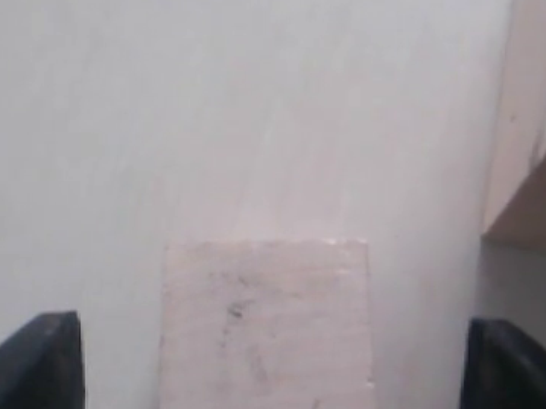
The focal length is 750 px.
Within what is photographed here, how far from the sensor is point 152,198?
0.195 meters

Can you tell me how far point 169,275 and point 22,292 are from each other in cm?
6.1

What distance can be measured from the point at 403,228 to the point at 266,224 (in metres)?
0.034

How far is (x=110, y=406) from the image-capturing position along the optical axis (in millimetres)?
180

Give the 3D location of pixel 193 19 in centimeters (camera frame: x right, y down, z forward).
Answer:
(-2.3, -5.3, 21.1)

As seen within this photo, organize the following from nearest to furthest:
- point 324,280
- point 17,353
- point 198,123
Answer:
point 17,353
point 324,280
point 198,123

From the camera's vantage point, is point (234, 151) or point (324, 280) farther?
point (234, 151)

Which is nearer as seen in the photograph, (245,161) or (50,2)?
(245,161)

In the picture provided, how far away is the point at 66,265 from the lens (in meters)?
0.191

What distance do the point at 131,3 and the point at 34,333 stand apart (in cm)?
13.2

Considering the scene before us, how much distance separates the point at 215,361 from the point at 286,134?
7.5 cm

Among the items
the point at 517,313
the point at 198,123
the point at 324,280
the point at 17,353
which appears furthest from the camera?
the point at 198,123

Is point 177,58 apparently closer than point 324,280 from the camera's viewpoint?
No

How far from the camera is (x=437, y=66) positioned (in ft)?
0.656

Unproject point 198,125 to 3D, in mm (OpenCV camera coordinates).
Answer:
(-20, -21, 200)

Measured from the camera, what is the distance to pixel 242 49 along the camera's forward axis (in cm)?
20.6

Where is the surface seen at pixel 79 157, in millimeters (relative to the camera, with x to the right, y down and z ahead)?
(-52, -13, 200)

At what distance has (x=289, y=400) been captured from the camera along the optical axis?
138mm

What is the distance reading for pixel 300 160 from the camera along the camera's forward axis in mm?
195

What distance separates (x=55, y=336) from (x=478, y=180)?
120 millimetres

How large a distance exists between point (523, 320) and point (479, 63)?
0.068 m

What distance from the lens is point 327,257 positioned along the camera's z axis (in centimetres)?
14.6

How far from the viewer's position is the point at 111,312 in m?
0.186
